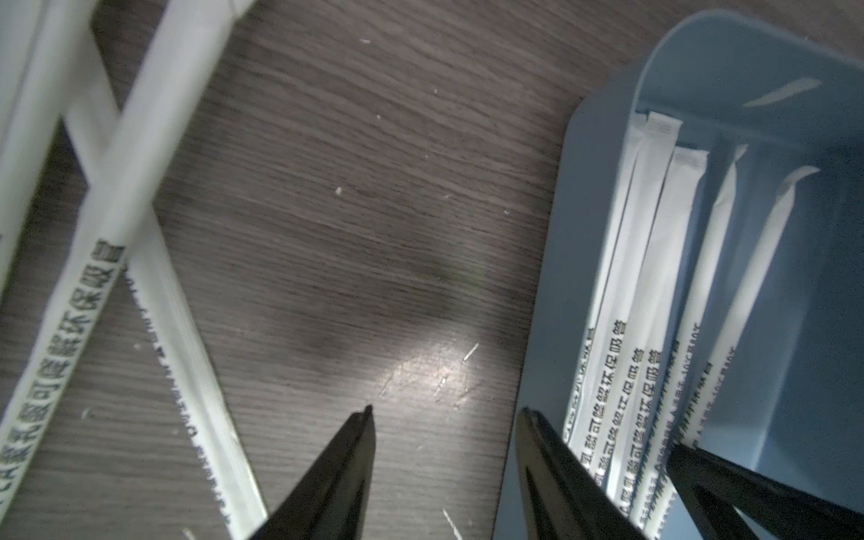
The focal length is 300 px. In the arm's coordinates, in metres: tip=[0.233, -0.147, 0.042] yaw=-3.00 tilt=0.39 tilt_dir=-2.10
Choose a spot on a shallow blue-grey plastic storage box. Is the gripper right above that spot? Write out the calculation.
Shallow blue-grey plastic storage box: pixel (784, 424)
Where the gripper would land: (418, 376)
Offset right in the image ~ 0.205 m
Offset up in the image ~ -0.049 m
Image right, in the arm's axes = (cos(yaw), sin(yaw)) = (cos(-3.00), sin(-3.00)) = (-0.990, -0.141)
Image up, in the arm's axes = (-sin(yaw), cos(yaw)) = (0.141, -0.990)
Move = offset right * image right + offset up * image up = 0.205 * (-0.990, -0.141) + (-0.049) * (0.141, -0.990) = (-0.210, 0.020) m
Goal = tip + move = (0.233, -0.147) + (-0.210, 0.020) = (0.023, -0.127) m
Distance to move = sqrt((-0.210)**2 + 0.020**2) = 0.211 m
Lined up (within 0.02 m)? 0.211 >= 0.02, so no
